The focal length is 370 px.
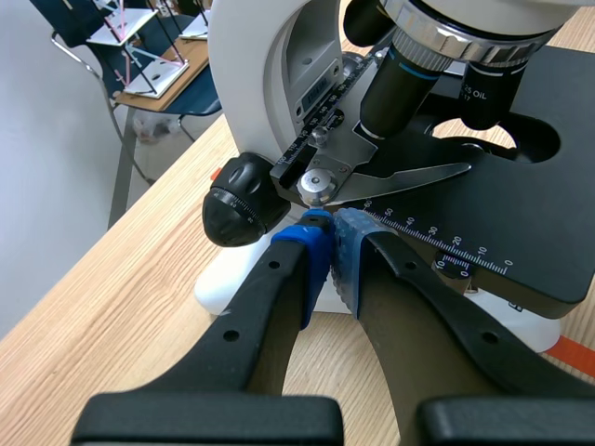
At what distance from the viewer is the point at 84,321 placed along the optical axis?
0.372 meters

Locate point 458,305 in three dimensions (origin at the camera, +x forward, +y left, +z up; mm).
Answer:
(77, -33, -16)

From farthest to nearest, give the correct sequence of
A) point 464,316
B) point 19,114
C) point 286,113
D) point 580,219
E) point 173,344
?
1. point 19,114
2. point 173,344
3. point 286,113
4. point 580,219
5. point 464,316

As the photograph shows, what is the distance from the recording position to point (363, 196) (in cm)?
16.0

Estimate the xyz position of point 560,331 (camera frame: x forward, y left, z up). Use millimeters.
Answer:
(267, -192, -75)

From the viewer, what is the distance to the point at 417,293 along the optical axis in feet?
0.269

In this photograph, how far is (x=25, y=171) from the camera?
3.413ft

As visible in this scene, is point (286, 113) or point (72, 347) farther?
point (72, 347)

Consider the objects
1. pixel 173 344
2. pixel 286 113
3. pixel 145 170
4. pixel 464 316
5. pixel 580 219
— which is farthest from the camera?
pixel 145 170

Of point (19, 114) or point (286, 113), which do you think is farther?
point (19, 114)

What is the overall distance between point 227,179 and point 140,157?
1.530 m

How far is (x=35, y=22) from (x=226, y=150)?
3.568ft

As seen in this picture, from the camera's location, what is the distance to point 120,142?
4.746 ft

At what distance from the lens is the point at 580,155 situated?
15.2 cm

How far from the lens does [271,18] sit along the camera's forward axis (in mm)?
150

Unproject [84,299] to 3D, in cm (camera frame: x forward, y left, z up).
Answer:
(38.6, 23.1, -7.5)

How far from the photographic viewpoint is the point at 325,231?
4.74 inches

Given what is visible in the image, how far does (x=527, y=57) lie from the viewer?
0.395 feet

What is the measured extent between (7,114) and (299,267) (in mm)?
1261

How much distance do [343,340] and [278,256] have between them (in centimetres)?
23.7

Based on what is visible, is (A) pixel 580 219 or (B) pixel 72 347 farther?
(B) pixel 72 347

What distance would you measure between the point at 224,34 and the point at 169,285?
27.2cm
